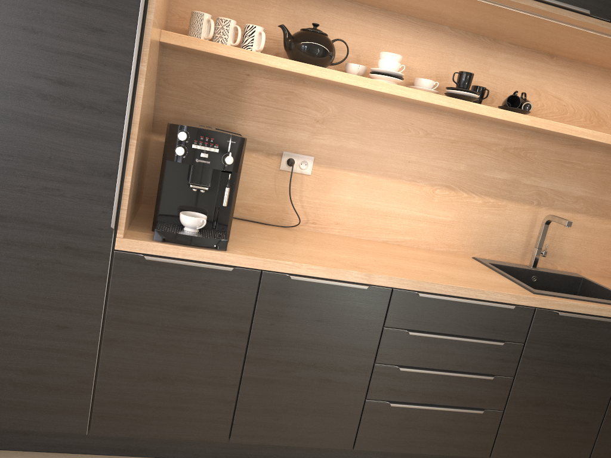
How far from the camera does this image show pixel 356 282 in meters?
1.94

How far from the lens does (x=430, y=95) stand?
7.14 ft

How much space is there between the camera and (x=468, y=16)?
214cm

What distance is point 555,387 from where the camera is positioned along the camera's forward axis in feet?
7.33

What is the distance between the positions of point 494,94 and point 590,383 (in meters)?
1.36

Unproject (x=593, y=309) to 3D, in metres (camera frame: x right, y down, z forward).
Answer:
(1.19, 0.33, 2.18)

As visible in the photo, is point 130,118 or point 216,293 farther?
point 216,293

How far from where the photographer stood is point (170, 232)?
178cm

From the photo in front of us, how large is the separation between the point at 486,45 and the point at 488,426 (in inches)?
66.4

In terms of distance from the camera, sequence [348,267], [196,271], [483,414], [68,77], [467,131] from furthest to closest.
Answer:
[467,131]
[483,414]
[348,267]
[196,271]
[68,77]

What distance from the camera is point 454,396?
2.15 metres

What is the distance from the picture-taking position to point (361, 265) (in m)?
2.03

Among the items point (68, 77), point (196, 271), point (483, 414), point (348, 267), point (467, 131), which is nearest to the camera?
point (68, 77)

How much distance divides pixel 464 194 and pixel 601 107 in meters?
0.82

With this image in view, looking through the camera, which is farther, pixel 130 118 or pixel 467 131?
pixel 467 131

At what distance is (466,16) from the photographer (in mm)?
2135

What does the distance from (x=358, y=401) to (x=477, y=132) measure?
1.37 meters

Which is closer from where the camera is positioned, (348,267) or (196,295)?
(196,295)

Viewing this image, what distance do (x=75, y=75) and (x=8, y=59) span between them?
19 cm

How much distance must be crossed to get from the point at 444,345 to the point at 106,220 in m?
1.34

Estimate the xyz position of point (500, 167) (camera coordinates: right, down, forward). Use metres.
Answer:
(0.96, -0.30, 2.60)

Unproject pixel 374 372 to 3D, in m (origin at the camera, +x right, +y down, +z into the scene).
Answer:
(0.27, 0.55, 2.05)

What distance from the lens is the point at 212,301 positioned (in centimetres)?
185
